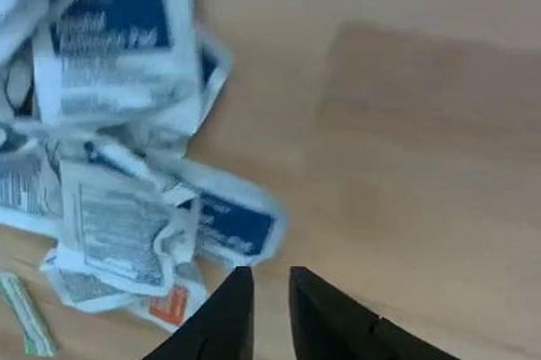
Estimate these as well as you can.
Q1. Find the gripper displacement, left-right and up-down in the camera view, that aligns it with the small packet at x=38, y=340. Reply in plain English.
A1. Depth aside, aligning with the small packet at x=38, y=340 needs a move of 11.8 cm to the left and 7.9 cm down.

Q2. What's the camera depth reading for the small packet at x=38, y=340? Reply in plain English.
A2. The depth of the small packet at x=38, y=340 is 21.7 cm.

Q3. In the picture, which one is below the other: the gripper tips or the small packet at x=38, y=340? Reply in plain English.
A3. The small packet at x=38, y=340 appears below the gripper tips in the picture.

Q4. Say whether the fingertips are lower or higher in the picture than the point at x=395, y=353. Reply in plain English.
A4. The fingertips are higher in the picture.

